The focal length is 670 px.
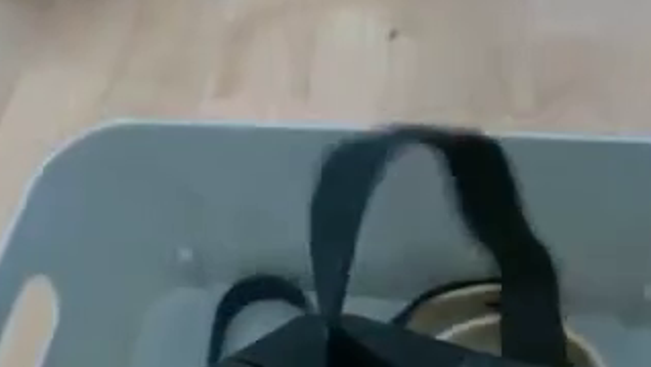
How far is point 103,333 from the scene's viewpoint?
19.2 cm

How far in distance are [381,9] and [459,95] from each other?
6.5 centimetres

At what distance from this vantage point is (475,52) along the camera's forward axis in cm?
29.8

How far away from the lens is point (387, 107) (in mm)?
282

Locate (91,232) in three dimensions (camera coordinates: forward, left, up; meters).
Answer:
(0.180, 0.066, -0.014)

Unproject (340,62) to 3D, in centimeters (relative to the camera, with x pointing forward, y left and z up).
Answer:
(30.1, -0.6, 5.3)

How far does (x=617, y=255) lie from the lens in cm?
19.2

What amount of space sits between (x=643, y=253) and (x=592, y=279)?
0.69 inches

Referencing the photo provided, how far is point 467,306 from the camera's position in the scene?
0.217 metres

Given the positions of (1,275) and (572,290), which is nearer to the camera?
(1,275)

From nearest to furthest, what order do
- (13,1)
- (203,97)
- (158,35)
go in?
(203,97) < (158,35) < (13,1)

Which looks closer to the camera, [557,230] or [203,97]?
[557,230]

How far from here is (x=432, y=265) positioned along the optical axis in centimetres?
21.5

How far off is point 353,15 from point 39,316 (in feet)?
0.634

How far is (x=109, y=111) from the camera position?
29.4 cm

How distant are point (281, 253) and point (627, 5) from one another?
202mm

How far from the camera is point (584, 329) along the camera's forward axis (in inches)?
8.43

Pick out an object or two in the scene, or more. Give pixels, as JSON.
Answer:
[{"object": "dark rubber band", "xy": [420, 173]}, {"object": "tan band", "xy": [475, 322]}]
